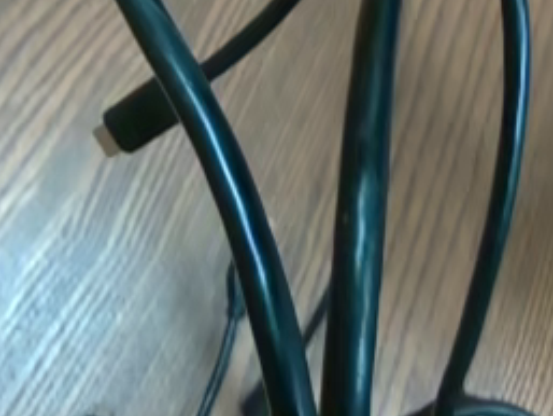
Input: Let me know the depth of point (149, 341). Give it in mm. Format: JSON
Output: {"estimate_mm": 299}
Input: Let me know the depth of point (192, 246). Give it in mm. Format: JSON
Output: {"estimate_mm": 314}
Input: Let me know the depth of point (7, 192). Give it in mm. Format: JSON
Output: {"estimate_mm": 306}
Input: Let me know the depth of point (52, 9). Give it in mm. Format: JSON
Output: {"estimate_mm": 333}
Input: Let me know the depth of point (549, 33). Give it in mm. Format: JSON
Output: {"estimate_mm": 381}
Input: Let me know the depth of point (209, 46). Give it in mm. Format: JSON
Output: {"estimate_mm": 343}
